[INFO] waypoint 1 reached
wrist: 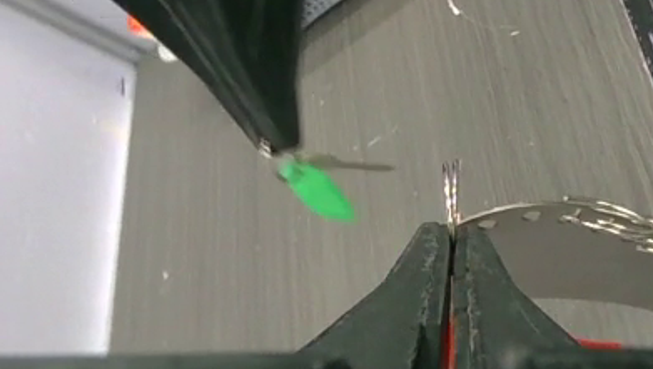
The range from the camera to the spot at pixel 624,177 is 19in.
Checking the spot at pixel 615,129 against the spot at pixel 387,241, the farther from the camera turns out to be the spot at pixel 387,241.
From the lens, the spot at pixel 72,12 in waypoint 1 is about 44in away.
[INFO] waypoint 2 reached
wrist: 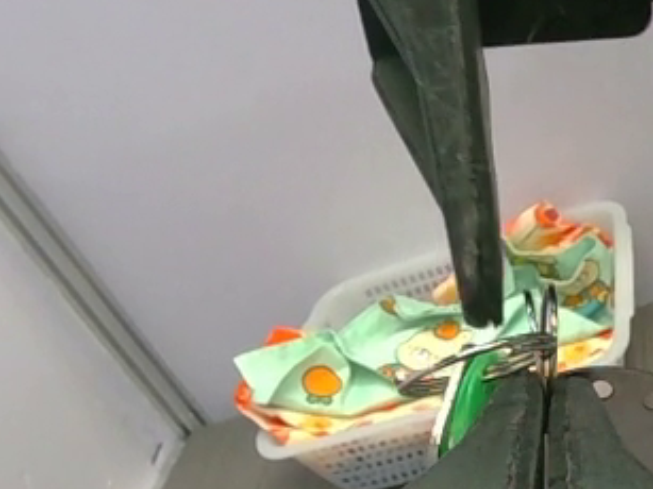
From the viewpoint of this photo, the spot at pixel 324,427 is 33in away.
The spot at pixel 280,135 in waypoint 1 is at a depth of 11in.
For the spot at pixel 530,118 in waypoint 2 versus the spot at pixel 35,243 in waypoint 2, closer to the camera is the spot at pixel 530,118 in waypoint 2.
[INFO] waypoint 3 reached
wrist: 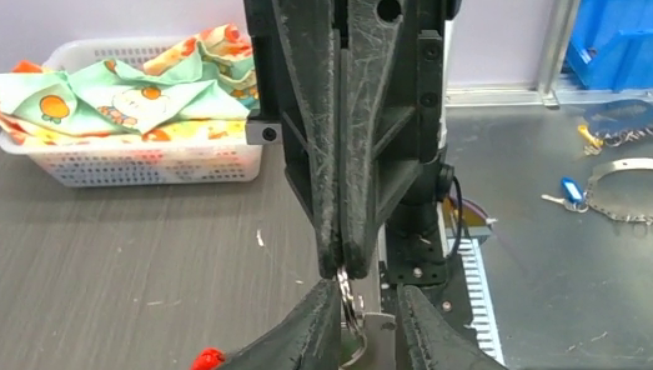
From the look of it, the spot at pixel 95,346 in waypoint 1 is 37in from the camera.
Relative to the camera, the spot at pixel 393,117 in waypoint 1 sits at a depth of 27in.
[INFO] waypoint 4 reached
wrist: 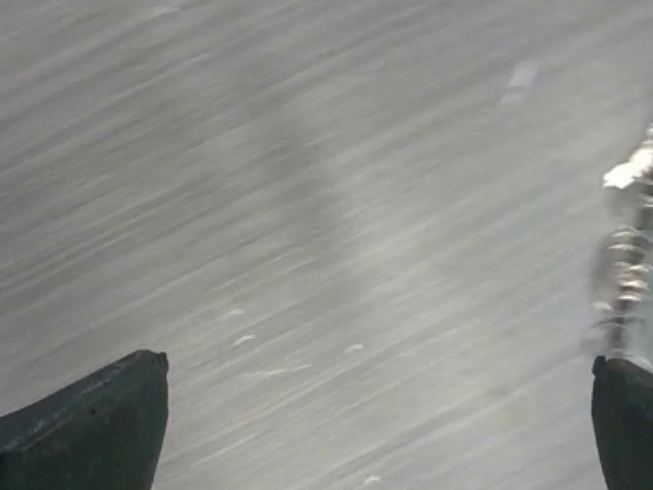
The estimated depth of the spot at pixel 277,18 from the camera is 14in.
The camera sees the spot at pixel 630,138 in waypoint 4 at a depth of 14in.
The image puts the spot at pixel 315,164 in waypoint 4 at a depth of 14in.
